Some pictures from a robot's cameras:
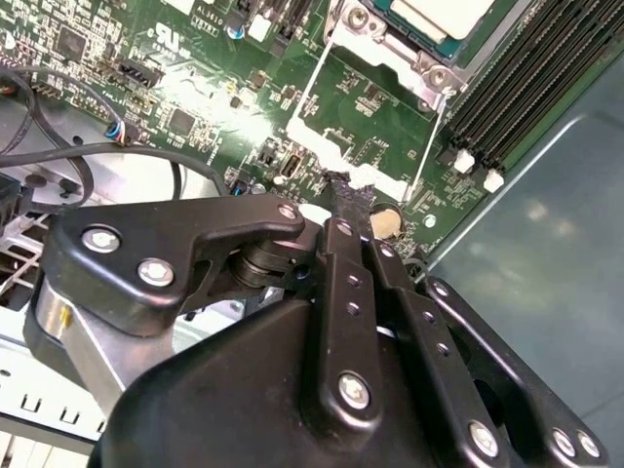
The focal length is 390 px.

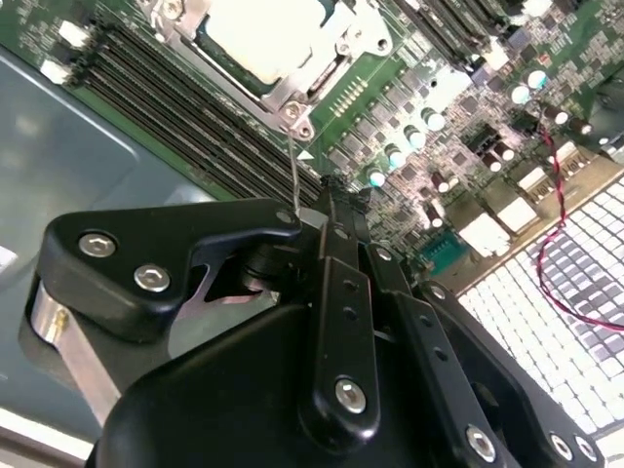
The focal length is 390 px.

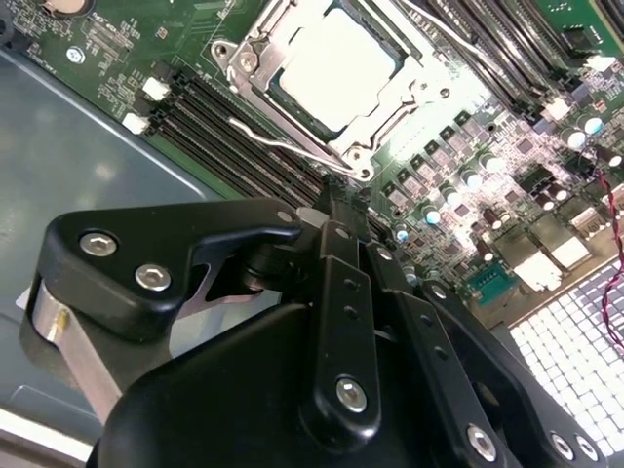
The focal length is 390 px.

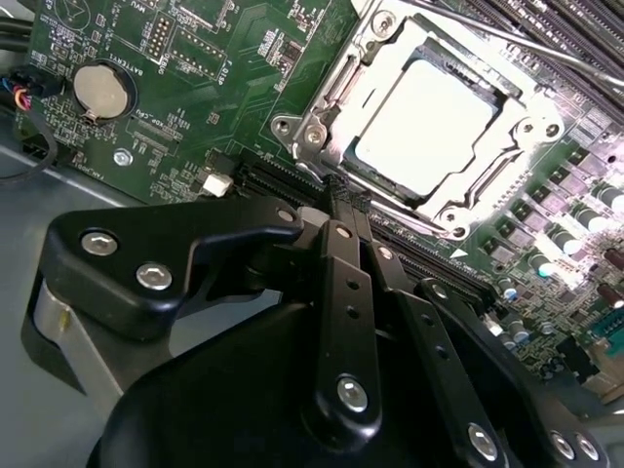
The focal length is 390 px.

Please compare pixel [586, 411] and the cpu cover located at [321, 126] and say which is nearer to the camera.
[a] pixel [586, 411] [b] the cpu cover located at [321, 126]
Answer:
b
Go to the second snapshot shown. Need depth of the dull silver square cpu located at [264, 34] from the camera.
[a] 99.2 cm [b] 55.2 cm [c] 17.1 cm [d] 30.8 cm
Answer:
c
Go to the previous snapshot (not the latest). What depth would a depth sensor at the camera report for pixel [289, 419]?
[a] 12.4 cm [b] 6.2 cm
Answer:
b
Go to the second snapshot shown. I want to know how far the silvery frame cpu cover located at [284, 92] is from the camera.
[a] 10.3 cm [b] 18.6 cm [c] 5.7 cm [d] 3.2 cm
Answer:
b
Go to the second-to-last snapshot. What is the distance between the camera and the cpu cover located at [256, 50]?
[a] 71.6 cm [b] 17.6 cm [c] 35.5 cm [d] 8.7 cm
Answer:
b
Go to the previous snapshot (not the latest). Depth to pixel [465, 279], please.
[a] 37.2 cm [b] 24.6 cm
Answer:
b
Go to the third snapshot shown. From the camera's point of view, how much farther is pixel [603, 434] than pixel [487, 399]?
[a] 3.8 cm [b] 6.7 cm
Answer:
b
